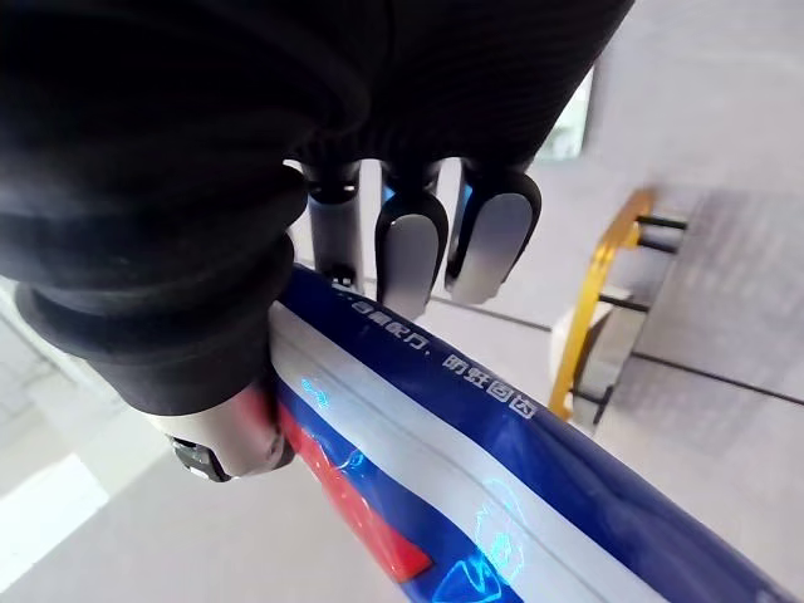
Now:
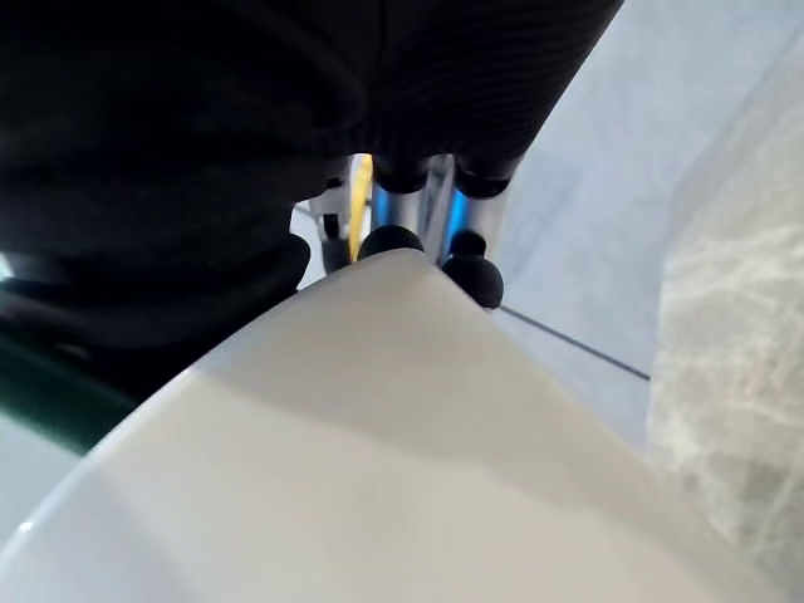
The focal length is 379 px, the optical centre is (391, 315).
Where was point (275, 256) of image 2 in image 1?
on the gripper
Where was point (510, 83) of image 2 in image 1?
on the gripper
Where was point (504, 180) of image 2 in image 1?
on the gripper
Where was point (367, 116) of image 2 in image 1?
on the gripper
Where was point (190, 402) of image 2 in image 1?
out of view
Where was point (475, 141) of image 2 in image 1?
on the gripper
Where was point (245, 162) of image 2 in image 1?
on the gripper
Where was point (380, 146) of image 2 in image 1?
on the gripper
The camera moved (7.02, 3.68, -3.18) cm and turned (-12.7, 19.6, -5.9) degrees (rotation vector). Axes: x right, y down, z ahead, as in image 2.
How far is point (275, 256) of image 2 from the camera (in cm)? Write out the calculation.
Same point in image 1: it moves with the camera, so can't triangulate
Depth by eye ≈ 6.4 cm
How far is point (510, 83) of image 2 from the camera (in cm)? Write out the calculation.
Same point in image 1: it moves with the camera, so can't triangulate
Depth by eye ≈ 6.4 cm
